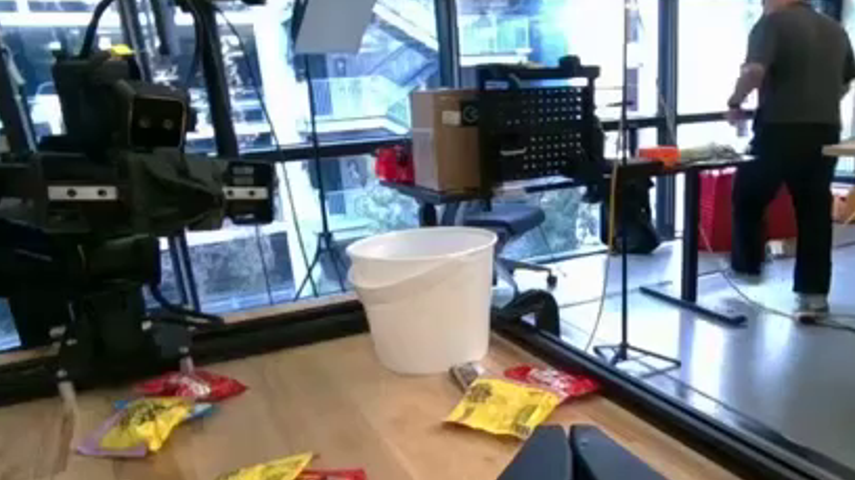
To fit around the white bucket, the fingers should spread 11.6cm.
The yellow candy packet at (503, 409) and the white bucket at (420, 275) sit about 14.7cm from each other.
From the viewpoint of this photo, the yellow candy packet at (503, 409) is 53.9cm away.
